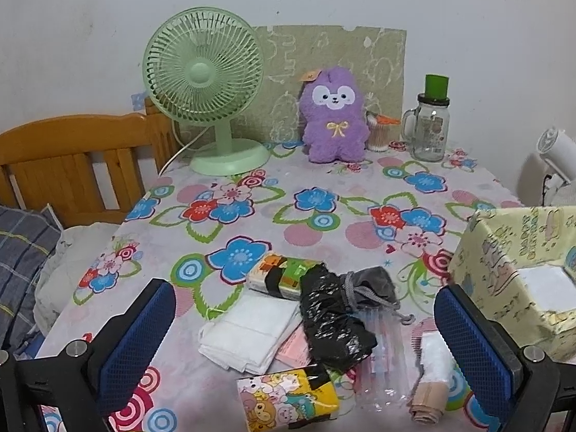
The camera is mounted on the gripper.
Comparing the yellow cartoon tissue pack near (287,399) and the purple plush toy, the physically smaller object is the yellow cartoon tissue pack.
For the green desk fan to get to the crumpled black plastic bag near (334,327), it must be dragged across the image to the right.
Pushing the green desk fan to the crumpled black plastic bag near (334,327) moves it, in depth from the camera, closer
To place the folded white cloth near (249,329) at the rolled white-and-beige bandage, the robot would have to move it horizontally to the right in the image.
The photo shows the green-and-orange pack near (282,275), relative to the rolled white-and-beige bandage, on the left.
